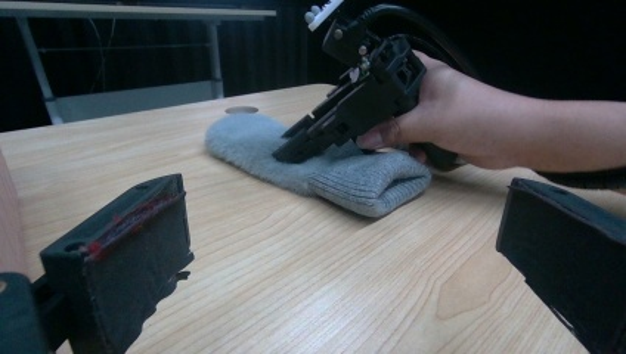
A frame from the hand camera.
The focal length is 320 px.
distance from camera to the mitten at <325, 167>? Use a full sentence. The mitten at <325, 167> is at a depth of 25.8 cm.
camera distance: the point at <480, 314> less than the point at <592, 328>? no
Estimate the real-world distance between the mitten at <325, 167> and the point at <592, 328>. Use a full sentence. The vector from the mitten at <325, 167> to the point at <592, 328> has a length of 20.2 cm.
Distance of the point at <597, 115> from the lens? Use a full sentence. The z-distance from the camera to the point at <597, 115> is 21.3 cm.
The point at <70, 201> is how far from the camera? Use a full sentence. From where the picture was taken, the point at <70, 201> is about 24.7 cm away.
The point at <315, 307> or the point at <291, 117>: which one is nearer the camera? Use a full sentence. Weighing the point at <315, 307> against the point at <291, 117> for camera distance, the nearer is the point at <315, 307>.
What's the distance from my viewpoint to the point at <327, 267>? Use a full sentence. From the viewpoint of this photo, the point at <327, 267> is 19.0 cm away.
